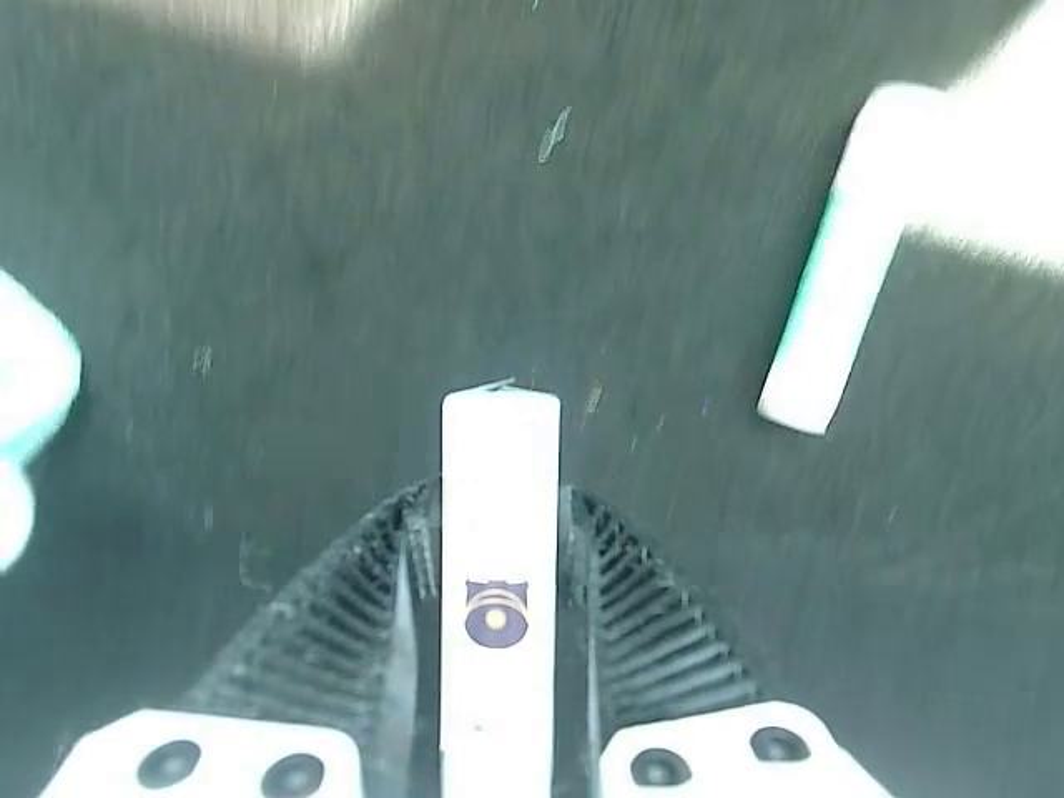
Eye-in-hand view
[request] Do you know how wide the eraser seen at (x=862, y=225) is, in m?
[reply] about 0.021 m
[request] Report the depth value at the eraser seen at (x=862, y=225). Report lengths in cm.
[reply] about 20.2 cm
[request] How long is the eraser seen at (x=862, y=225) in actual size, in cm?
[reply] about 10.0 cm
